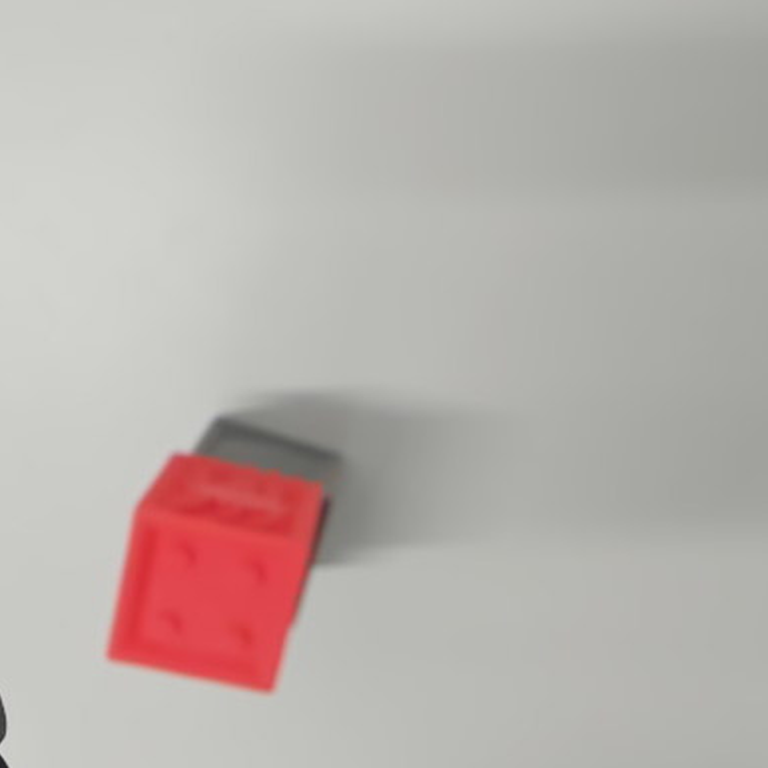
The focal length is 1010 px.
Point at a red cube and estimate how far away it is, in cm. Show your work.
Position in the image: (214, 571)
Edges: (193, 677), (238, 465)
Size in the image = √((238 - 193)² + (677 - 465)²) = 217 px
Real size ≈ 7.4 cm
Depth = focal length · real size / size in the image = 1010 · 7.4 / 217 = 34.4 cm
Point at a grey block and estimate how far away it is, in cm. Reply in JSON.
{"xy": [278, 445], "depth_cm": 40.6}
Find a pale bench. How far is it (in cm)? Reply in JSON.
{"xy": [669, 274], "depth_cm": 39.3}
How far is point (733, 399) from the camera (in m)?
0.409
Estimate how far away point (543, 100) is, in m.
0.373
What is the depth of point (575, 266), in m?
0.392
